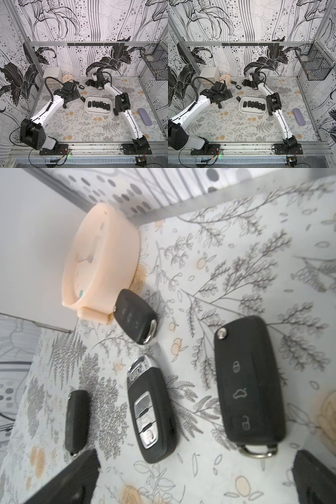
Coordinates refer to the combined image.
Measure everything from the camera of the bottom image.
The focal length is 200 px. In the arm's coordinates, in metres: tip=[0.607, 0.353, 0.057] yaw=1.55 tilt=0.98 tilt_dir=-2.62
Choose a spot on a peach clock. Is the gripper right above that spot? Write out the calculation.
Peach clock: at (100, 259)
Going straight down, the gripper lands at: (231, 453)
Gap right in the image ≈ -0.120 m
Gap up in the image ≈ 0.165 m
Image right, in the arm's axes = (cos(yaw), sin(yaw)) = (cos(1.55), sin(1.55)) = (0.021, 1.000)
Image up, in the arm's axes = (-sin(yaw), cos(yaw)) = (-1.000, 0.021)
Move = gap right * image right + gap up * image up = -0.120 * (0.021, 1.000) + 0.165 * (-1.000, 0.021) = (-0.168, -0.117) m
Goal = tip + move = (0.607, 0.353) + (-0.168, -0.117) = (0.439, 0.236) m
Length of the move = sqrt((-0.168)^2 + (-0.117)^2) = 0.205 m
Lined up (within 0.02 m)? 0.205 >= 0.02, so no
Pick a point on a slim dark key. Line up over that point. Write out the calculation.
Slim dark key: at (77, 418)
Going straight down, the gripper lands at: (231, 453)
Gap right in the image ≈ -0.186 m
Gap up in the image ≈ 0.018 m
Image right, in the arm's axes = (cos(yaw), sin(yaw)) = (cos(1.55), sin(1.55)) = (0.021, 1.000)
Image up, in the arm's axes = (-sin(yaw), cos(yaw)) = (-1.000, 0.021)
Move = gap right * image right + gap up * image up = -0.186 * (0.021, 1.000) + 0.018 * (-1.000, 0.021) = (-0.022, -0.186) m
Goal = tip + move = (0.607, 0.353) + (-0.022, -0.186) = (0.585, 0.167) m
Length of the move = sqrt((-0.022)^2 + (-0.186)^2) = 0.187 m
Already lined up (within 0.02 m)? 0.187 >= 0.02, so no
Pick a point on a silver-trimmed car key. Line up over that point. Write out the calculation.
Silver-trimmed car key: at (152, 412)
Going straight down, the gripper lands at: (231, 453)
Gap right in the image ≈ -0.056 m
Gap up in the image ≈ 0.022 m
Image right, in the arm's axes = (cos(yaw), sin(yaw)) = (cos(1.55), sin(1.55)) = (0.021, 1.000)
Image up, in the arm's axes = (-sin(yaw), cos(yaw)) = (-1.000, 0.021)
Move = gap right * image right + gap up * image up = -0.056 * (0.021, 1.000) + 0.022 * (-1.000, 0.021) = (-0.023, -0.056) m
Goal = tip + move = (0.607, 0.353) + (-0.023, -0.056) = (0.584, 0.297) m
Length of the move = sqrt((-0.023)^2 + (-0.056)^2) = 0.061 m
Already lined up (within 0.02 m)? 0.061 >= 0.02, so no
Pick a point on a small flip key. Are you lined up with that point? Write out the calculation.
Small flip key: at (135, 315)
Going straight down, the gripper lands at: (231, 453)
Gap right in the image ≈ -0.081 m
Gap up in the image ≈ 0.101 m
Image right, in the arm's axes = (cos(yaw), sin(yaw)) = (cos(1.55), sin(1.55)) = (0.021, 1.000)
Image up, in the arm's axes = (-sin(yaw), cos(yaw)) = (-1.000, 0.021)
Move = gap right * image right + gap up * image up = -0.081 * (0.021, 1.000) + 0.101 * (-1.000, 0.021) = (-0.103, -0.079) m
Goal = tip + move = (0.607, 0.353) + (-0.103, -0.079) = (0.504, 0.274) m
Length of the move = sqrt((-0.103)^2 + (-0.079)^2) = 0.130 m
Lined up (within 0.02 m)? 0.130 >= 0.02, so no
